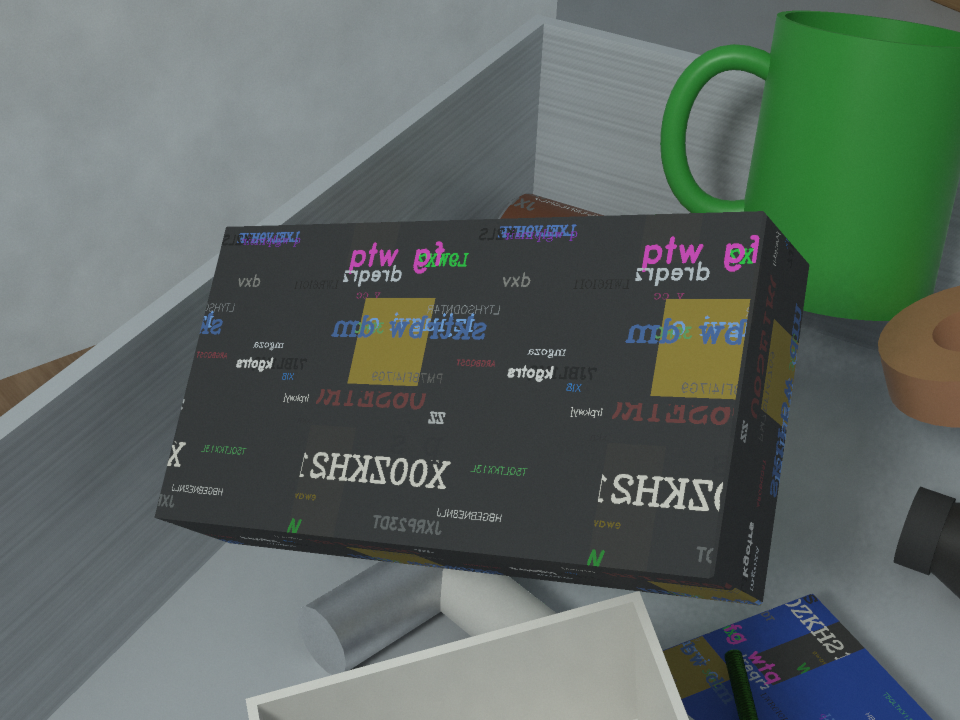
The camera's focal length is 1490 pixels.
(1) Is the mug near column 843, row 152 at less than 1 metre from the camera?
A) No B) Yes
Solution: B
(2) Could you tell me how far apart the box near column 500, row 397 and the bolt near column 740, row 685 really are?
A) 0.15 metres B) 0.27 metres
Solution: A
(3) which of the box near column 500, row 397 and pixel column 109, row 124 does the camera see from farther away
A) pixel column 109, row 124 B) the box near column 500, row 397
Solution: A
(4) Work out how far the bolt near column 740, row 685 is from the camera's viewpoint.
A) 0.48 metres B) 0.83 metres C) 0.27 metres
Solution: A
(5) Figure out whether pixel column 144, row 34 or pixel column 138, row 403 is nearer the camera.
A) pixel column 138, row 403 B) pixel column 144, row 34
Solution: A
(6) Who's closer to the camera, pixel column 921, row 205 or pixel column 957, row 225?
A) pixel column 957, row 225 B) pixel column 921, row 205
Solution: B
